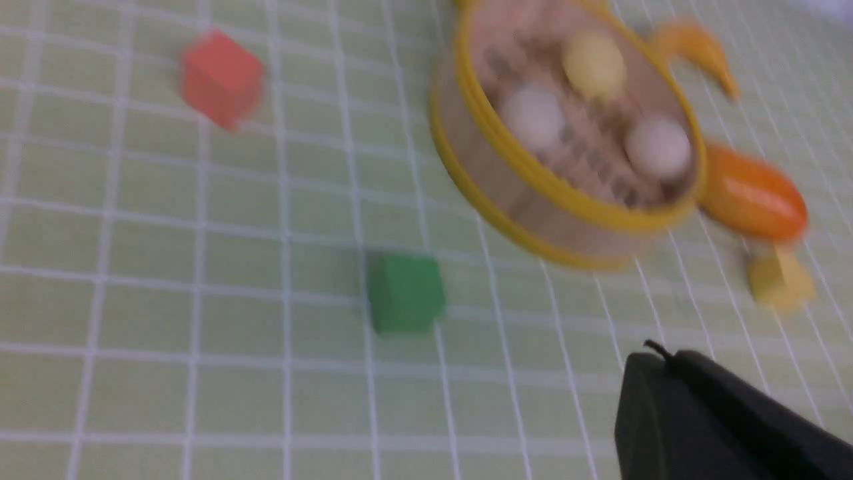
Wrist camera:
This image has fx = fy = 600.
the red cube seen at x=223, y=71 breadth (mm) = 53
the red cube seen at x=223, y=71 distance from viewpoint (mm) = 367
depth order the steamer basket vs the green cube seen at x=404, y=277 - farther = steamer basket
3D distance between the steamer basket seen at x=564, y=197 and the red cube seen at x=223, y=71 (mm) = 232
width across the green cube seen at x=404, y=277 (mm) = 47
